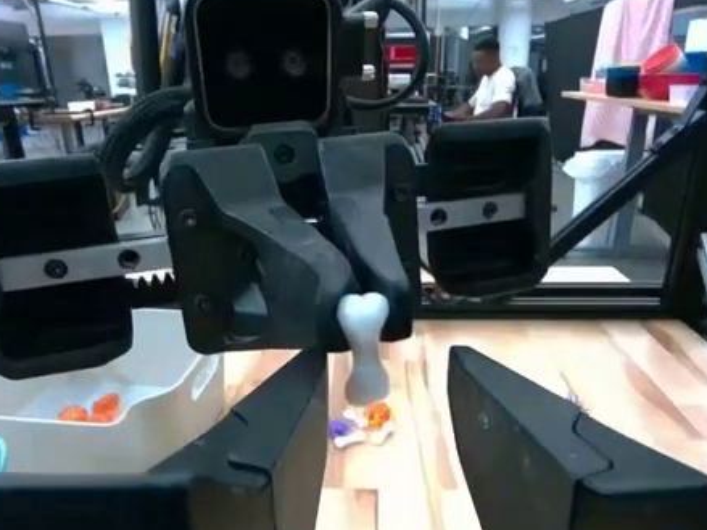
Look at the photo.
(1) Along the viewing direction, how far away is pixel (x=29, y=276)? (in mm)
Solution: 144
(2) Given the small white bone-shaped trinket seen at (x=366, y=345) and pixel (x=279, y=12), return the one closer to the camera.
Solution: small white bone-shaped trinket seen at (x=366, y=345)
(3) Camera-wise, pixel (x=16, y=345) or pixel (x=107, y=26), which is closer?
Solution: pixel (x=16, y=345)
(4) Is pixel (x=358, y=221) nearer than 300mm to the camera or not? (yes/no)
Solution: yes
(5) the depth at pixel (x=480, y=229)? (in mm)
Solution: 197
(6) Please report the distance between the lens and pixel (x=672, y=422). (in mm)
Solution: 439
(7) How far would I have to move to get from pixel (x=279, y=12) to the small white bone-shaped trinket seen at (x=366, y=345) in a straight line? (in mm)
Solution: 115
